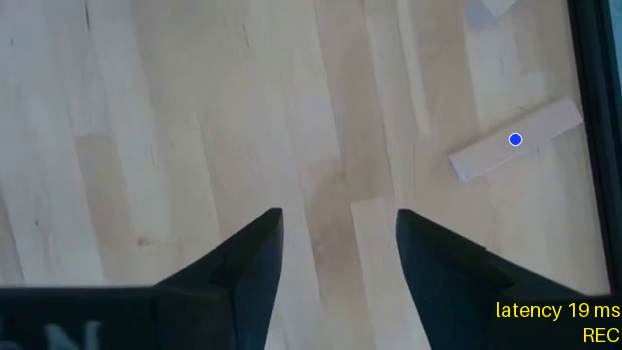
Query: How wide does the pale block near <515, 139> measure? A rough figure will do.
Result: 29 millimetres
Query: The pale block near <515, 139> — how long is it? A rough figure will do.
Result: 128 millimetres
